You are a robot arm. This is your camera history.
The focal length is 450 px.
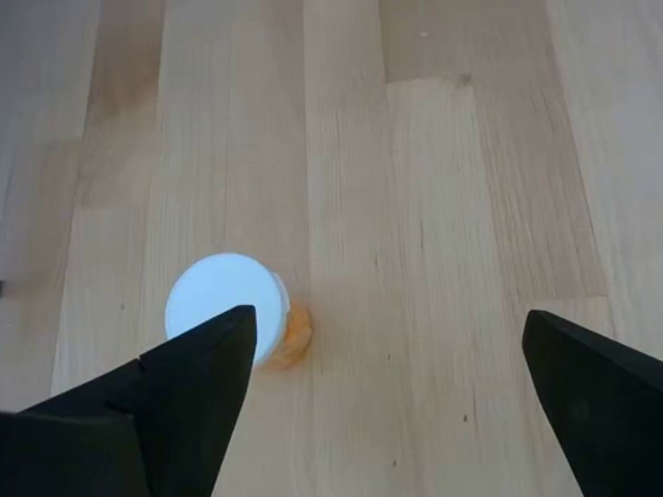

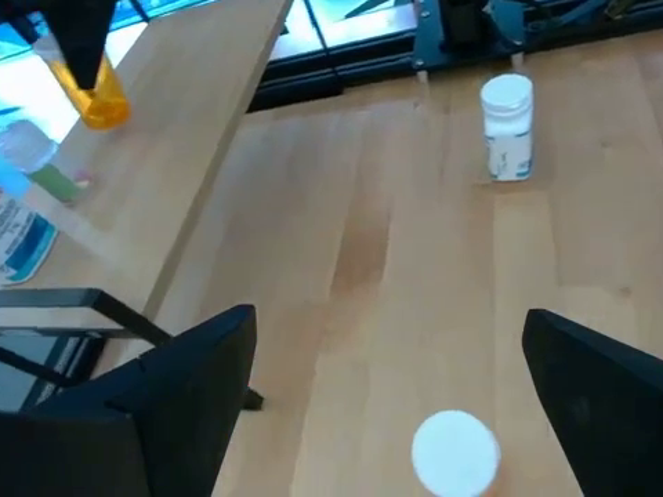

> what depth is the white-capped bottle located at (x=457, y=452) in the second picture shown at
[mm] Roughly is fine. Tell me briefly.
Depth: 233 millimetres.
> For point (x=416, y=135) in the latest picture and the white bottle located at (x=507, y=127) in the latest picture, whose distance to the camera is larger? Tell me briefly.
It would be point (x=416, y=135) in the latest picture.
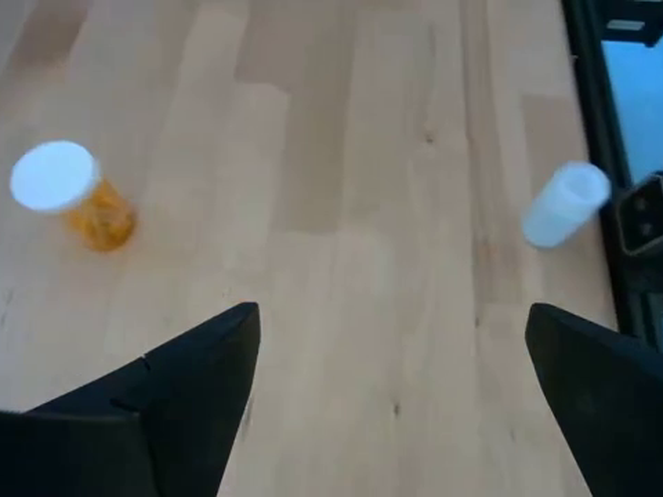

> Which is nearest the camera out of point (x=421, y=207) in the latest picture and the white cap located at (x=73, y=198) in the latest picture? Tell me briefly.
The white cap located at (x=73, y=198) in the latest picture, I think.
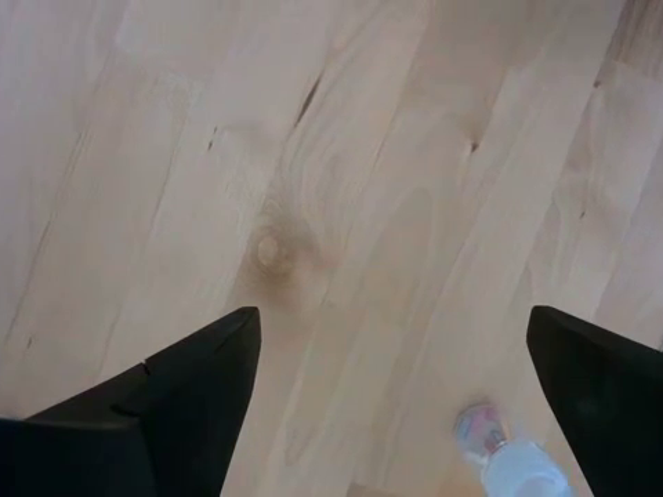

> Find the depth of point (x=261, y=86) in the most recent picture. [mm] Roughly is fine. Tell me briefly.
That's 227 millimetres.
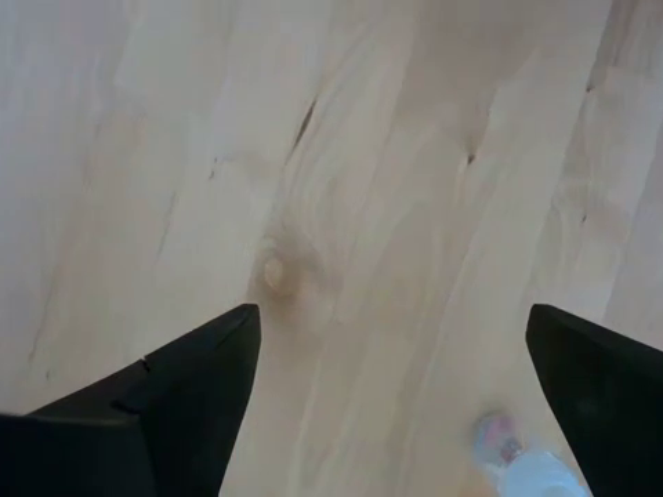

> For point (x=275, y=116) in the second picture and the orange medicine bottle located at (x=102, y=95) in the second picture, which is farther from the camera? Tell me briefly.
I think point (x=275, y=116) in the second picture.
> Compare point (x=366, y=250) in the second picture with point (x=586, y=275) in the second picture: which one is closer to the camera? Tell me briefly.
That would be point (x=586, y=275) in the second picture.
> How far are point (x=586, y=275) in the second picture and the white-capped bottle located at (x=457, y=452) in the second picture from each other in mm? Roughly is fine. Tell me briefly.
Looks like 182 millimetres.
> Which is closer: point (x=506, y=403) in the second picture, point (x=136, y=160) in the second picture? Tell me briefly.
Point (x=506, y=403) in the second picture is nearer.
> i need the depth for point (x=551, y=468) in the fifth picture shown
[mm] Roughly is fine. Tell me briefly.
181 millimetres, roughly.
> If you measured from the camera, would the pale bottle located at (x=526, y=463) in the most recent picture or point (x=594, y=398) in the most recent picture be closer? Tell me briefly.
Looks like point (x=594, y=398) in the most recent picture.
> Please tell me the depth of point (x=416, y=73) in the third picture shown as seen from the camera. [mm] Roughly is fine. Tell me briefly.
Somewhere near 374 millimetres.
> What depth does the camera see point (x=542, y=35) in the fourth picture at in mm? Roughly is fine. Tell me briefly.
I'd estimate 230 millimetres.
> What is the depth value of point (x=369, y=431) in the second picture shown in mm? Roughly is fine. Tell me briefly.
322 millimetres.
